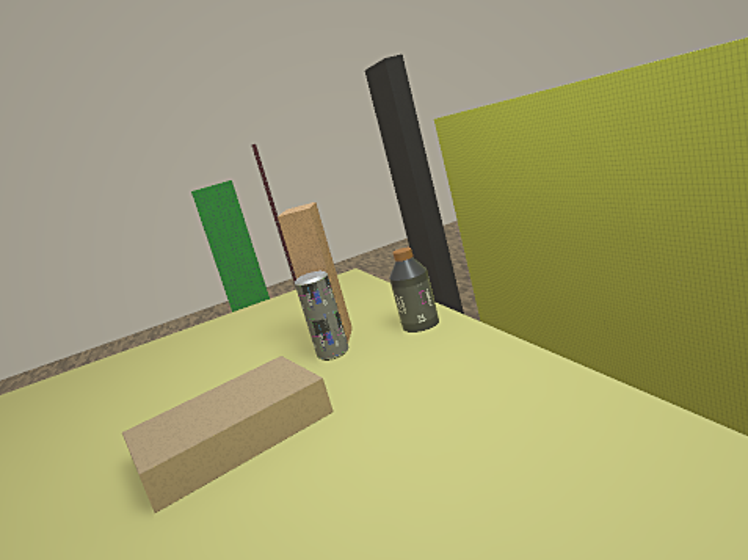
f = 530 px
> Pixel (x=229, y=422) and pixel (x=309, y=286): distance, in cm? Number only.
25.2
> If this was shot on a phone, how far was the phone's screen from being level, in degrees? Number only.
75
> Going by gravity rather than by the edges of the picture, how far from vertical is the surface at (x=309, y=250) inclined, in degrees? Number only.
0
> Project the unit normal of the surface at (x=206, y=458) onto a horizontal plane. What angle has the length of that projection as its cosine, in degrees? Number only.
0
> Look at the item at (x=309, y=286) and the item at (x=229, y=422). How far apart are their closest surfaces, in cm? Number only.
7.3
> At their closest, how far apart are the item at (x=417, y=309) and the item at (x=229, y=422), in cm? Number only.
20.5
